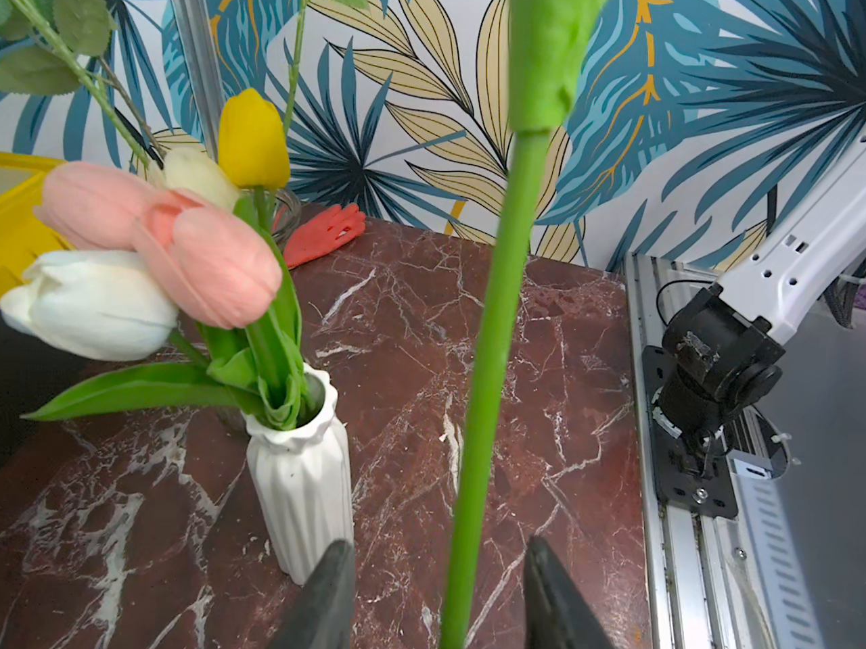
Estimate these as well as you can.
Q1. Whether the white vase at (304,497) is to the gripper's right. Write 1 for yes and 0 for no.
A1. 0

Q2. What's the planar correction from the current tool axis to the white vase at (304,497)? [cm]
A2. 7.9 cm to the left, then 13.7 cm down

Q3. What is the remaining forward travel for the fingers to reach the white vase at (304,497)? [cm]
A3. 13.1 cm

